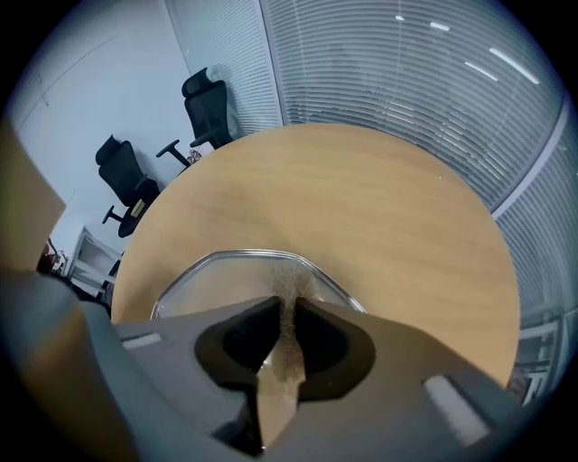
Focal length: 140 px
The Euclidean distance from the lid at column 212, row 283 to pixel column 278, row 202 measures 16cm.
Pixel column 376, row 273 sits 15cm from the camera.
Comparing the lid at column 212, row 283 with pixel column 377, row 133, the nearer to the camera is the lid at column 212, row 283.
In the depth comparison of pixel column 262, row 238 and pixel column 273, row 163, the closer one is pixel column 262, row 238.
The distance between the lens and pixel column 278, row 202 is 23cm.
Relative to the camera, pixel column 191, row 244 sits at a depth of 21cm.
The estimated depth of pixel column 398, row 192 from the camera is 22cm.
